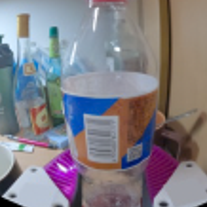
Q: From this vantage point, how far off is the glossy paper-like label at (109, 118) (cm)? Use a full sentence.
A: The camera is separated from the glossy paper-like label at (109, 118) by 7.7 cm.
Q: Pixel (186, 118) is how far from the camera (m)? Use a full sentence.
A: Measured from the camera, pixel (186, 118) is 0.245 m away.
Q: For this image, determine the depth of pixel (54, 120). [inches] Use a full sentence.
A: Pixel (54, 120) lies at roughly 16.0 in from the camera.
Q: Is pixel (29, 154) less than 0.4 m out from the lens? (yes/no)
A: Yes
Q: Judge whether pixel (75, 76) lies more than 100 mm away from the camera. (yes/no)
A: No
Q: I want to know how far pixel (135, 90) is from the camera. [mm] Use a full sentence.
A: In camera coordinates, pixel (135, 90) has a depth of 75 mm.
